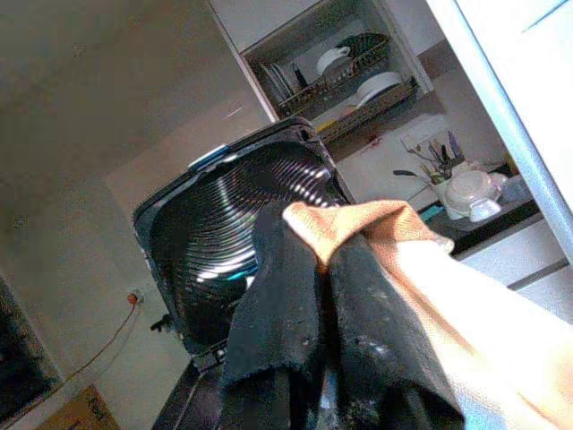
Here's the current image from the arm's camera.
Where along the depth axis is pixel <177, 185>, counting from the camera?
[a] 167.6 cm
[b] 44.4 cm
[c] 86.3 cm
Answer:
c
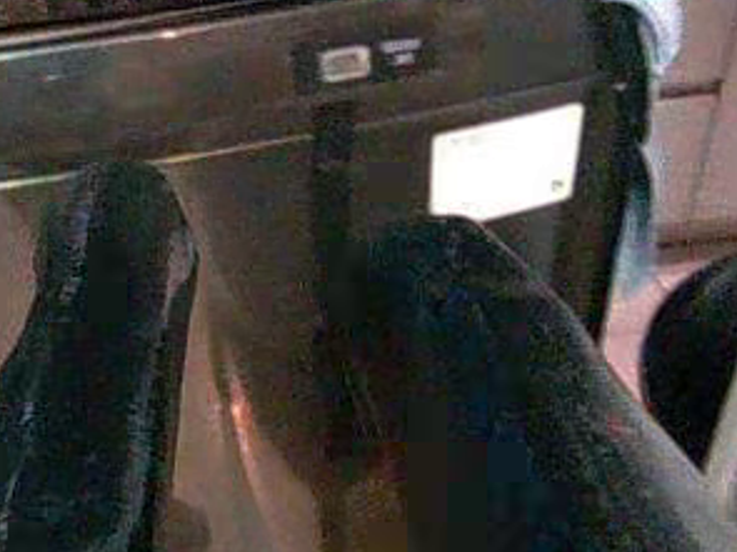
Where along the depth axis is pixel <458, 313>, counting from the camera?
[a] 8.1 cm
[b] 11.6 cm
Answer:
a
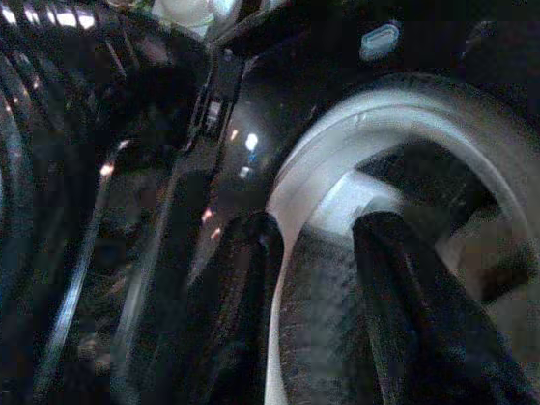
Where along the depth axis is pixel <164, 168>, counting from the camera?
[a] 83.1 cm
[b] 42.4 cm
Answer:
b
